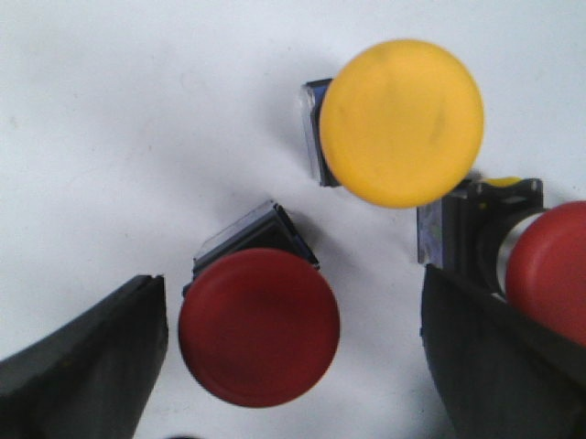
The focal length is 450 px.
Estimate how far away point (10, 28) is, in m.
0.159
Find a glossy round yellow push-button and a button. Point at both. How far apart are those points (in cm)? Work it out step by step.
Glossy round yellow push-button: pixel (401, 116), depth ≈ 10.2 cm
Button: pixel (259, 319), depth ≈ 10.5 cm
Offset across the image ≈ 5.7 cm
Depth offset = 10.5 - 10.2 = 0.3 cm
Straight-line distance = √(offset across the image² + depth offset²) = √(5.7² + 0.3²) = 5.7 cm
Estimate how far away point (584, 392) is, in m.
0.062
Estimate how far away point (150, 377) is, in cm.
10.3
